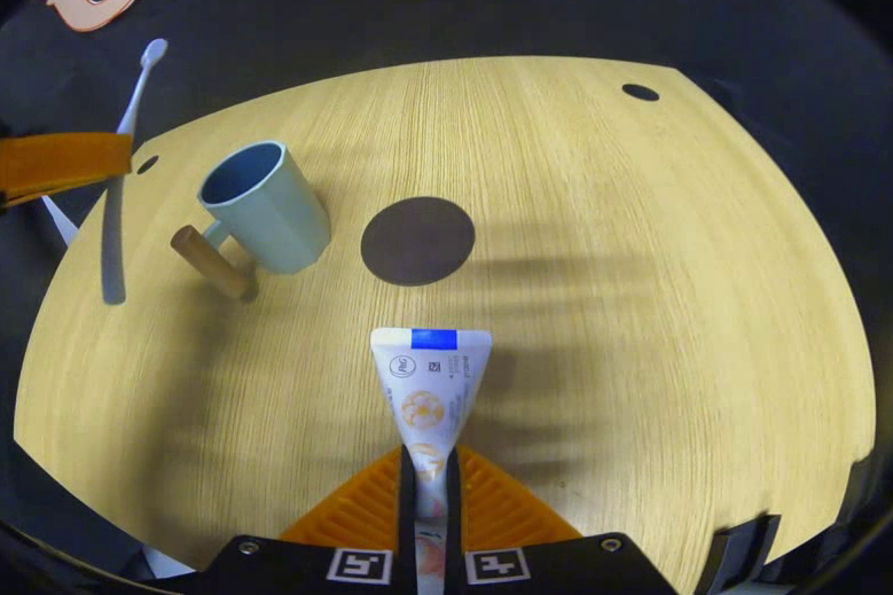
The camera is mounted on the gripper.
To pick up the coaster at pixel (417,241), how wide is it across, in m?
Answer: 0.088
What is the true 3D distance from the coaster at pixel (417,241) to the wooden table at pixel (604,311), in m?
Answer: 0.146
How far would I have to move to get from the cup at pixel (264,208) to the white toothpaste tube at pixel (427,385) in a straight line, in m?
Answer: 0.171
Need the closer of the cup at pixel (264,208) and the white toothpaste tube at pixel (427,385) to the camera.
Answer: white toothpaste tube
